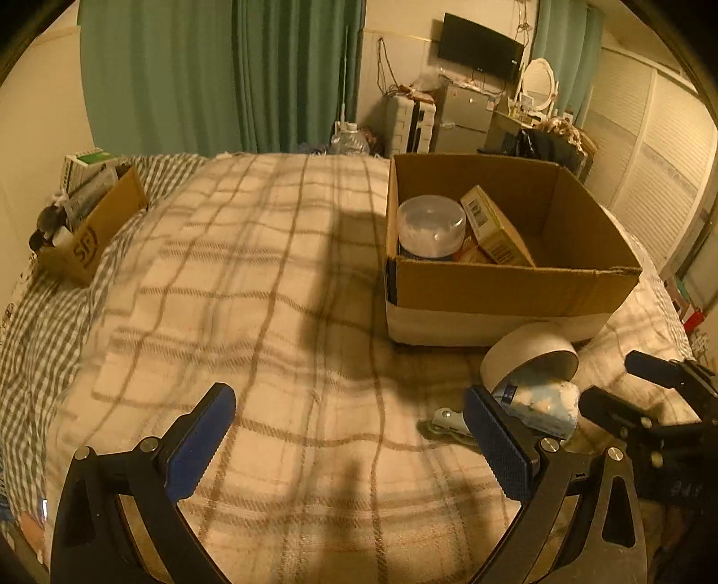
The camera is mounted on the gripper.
Input: So how far away from us is the surface at [471, 182] in this picture? Measure in centimetres.
Output: Depth: 27.4 centimetres.
Input: So how far away from us is the surface at [395, 77] in this picture? Measure in centimetres.
Output: Depth: 152.6 centimetres.
Input: So how far away from us is the surface at [158, 268] in this picture? Measure in centimetres.
Output: Depth: 20.6 centimetres.
Input: So how far away from us is the surface at [217, 471] in this picture? Measure in centimetres.
Output: Depth: 11.1 centimetres.
Input: So how far away from us is the surface at [433, 484] in this picture? Measure in centimetres.
Output: Depth: 14.6 centimetres.
